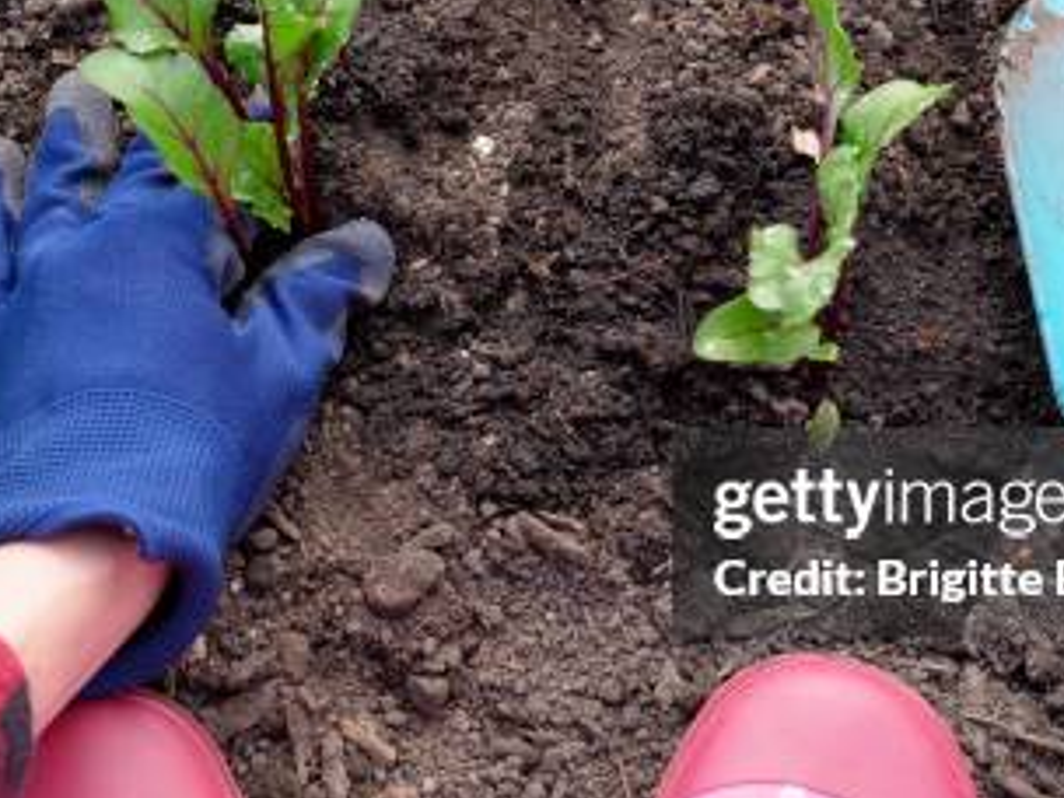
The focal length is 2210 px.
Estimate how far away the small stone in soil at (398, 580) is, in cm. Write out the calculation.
Opposite edges: (364, 579), (442, 579)
Real size ≈ 2.1 cm
Size in the image = 442 - 364 = 78 px
Depth = focal length × real size / size in the image = 2210 × 2.1 / 78 = 59.5 cm
